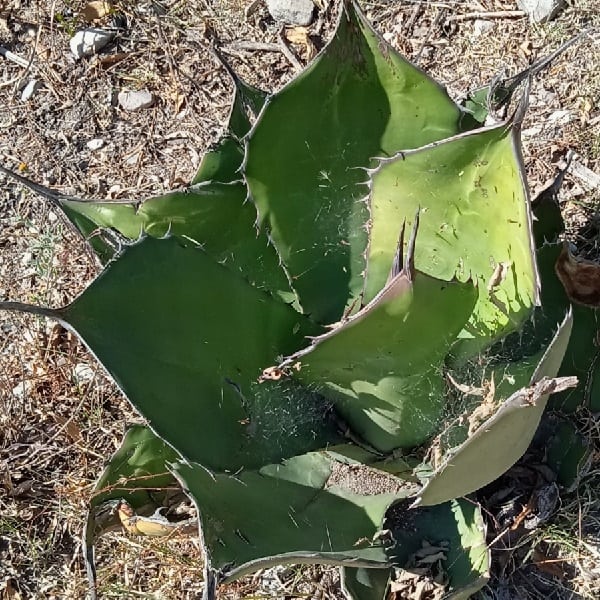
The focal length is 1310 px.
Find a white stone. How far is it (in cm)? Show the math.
Pixel: (89, 41)
Edge pixels: (71, 48), (112, 32)
Span in pixels = √((112 − 71)² + (48 − 32)²) = 44 px
Actual span ≈ 5.7 cm
Depth = focal length × actual span / span in pixels = 1310 × 5.7 / 44 = 169.7 cm
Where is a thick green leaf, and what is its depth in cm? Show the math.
Pixel: (201, 356)
Edge pixels: (105, 270), (315, 448)
Span in pixels = √((315 − 105)² + (448 − 270)²) = 275 px
Actual span ≈ 22.7 cm
Depth = focal length × actual span / span in pixels = 1310 × 22.7 / 275 = 108.1 cm
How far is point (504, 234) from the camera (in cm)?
104.3
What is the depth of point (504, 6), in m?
1.57
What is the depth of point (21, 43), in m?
1.73
